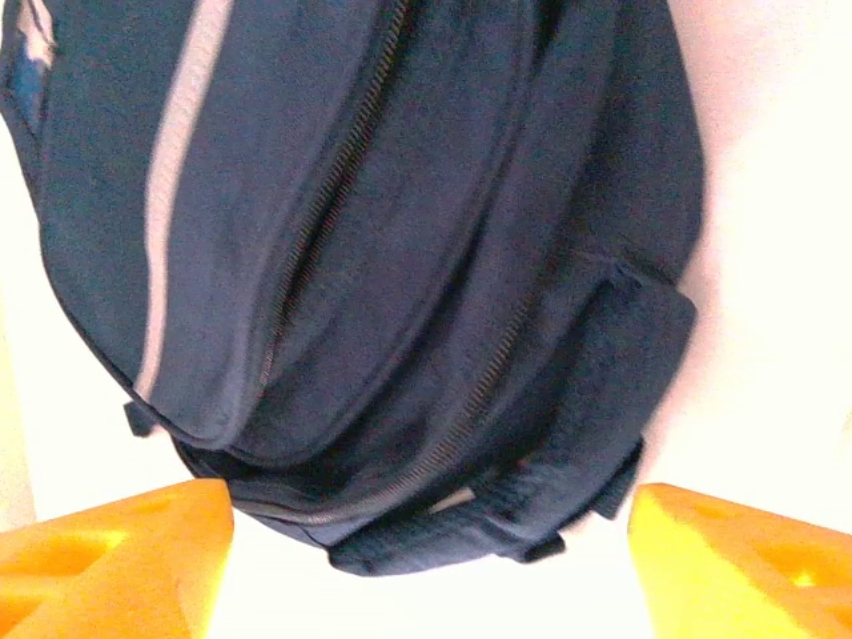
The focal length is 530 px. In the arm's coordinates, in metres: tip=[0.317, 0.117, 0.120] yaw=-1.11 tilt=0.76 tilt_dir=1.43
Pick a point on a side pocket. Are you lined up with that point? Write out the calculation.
Side pocket: at (613, 360)
Going straight down, the gripper lands at: (565, 435)
Offset right in the image ≈ 0.012 m
Offset up in the image ≈ 0.021 m
Image right, in the arm's axes = (cos(yaw), sin(yaw)) = (cos(-1.11), sin(-1.11)) = (0.445, -0.896)
Image up, in the arm's axes = (-sin(yaw), cos(yaw)) = (0.896, 0.445)
Move = offset right · image right + offset up · image up = 0.012 · (0.445, -0.896) + 0.021 · (0.896, 0.445) = (0.024, -0.001) m
Target = tip + move = (0.317, 0.117) + (0.024, -0.001) = (0.341, 0.116) m
Length of the move = √(0.024² + (-0.001)²) = 0.024 m
Lined up (within 0.02 m)? 0.024 ≥ 0.02, so no
